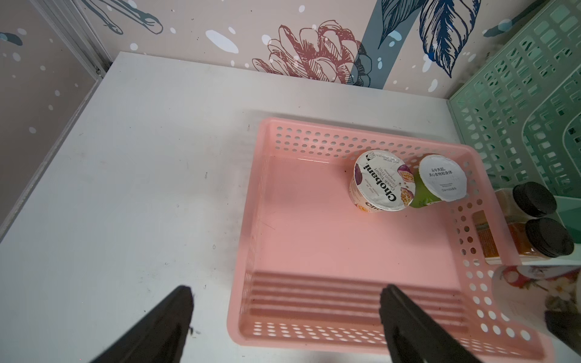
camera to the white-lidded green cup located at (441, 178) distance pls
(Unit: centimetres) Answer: about 30.0 centimetres
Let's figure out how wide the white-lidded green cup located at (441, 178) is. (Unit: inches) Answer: about 2.9 inches
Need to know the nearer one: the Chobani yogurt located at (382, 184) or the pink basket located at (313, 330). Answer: the pink basket
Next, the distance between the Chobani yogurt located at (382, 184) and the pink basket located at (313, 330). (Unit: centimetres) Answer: about 20.1 centimetres
